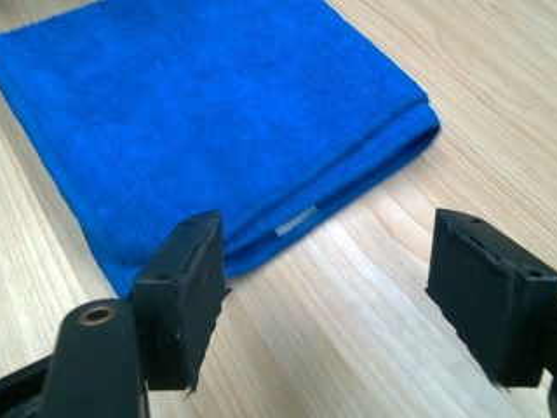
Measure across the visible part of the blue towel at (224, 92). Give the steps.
Actual size ≈ 15.9 cm
Edges: (59, 188), (345, 24)
Size in the image = sqrt((345 - 59)^2 + (188 - 24)^2) = 330 px
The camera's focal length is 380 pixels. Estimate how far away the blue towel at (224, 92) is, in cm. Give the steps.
Distance from the camera = focal length * actual size / size in the image = 380 * 15.9 / 330 = 18.3 cm
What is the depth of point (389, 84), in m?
0.183
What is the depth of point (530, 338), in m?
0.070
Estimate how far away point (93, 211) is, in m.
0.141
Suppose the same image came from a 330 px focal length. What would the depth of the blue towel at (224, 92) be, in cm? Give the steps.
Distance from the camera = focal length * actual size / size in the image = 330 * 15.9 / 330 = 15.9 cm
